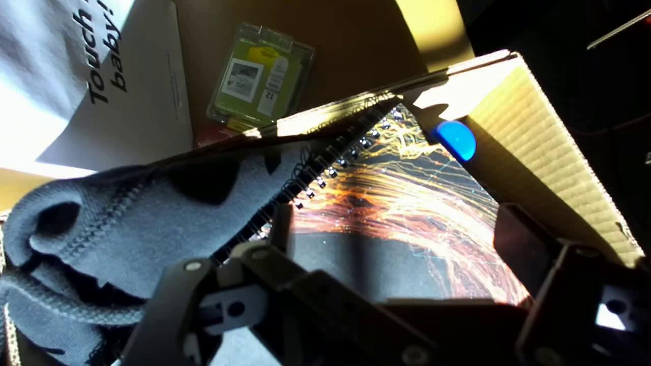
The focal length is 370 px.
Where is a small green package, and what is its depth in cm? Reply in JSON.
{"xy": [256, 94], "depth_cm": 46.4}
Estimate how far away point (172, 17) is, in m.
0.452
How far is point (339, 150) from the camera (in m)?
0.215
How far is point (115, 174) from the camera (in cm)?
17.9
